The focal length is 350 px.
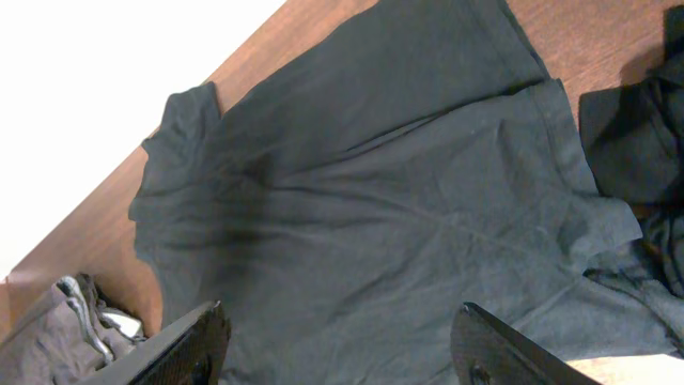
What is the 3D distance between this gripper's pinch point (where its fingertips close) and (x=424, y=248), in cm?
32.4

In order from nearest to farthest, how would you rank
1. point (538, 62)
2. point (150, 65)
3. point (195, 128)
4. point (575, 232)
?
point (575, 232) → point (538, 62) → point (150, 65) → point (195, 128)

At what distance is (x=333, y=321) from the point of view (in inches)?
17.60

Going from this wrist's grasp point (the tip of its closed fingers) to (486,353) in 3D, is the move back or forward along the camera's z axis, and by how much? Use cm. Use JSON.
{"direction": "back", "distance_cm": 2.1}

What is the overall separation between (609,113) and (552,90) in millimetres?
56

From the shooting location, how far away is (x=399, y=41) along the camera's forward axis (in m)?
0.447

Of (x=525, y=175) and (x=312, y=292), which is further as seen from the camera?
(x=312, y=292)

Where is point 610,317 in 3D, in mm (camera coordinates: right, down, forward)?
(247, 114, 312)

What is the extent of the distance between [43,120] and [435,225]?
656 millimetres

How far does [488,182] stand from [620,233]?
0.404ft

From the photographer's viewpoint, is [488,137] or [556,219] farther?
[488,137]

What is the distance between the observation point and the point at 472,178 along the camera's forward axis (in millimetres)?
384

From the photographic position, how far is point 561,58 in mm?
355

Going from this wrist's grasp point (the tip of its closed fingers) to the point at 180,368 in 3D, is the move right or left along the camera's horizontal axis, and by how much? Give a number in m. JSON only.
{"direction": "left", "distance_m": 0.031}

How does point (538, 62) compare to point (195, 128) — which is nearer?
point (538, 62)

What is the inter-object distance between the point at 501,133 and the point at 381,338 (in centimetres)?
27.3

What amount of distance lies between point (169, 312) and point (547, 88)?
0.654 m

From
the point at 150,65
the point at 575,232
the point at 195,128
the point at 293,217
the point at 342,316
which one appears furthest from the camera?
the point at 195,128

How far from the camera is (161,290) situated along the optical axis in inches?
24.44

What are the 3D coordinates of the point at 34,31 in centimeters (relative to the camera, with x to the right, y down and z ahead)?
(-39.9, -21.0, 45.1)

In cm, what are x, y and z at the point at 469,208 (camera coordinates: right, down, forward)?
(14.5, 1.8, 38.3)

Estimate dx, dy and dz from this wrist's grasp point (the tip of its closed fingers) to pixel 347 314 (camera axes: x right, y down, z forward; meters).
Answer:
(0.012, 0.121, 0.344)

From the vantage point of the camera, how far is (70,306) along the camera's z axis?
0.625 meters

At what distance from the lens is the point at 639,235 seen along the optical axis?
30.2 cm

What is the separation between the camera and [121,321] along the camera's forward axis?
0.629 meters

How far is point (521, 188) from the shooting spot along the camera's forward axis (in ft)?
1.181

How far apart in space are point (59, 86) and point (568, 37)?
69.6 cm
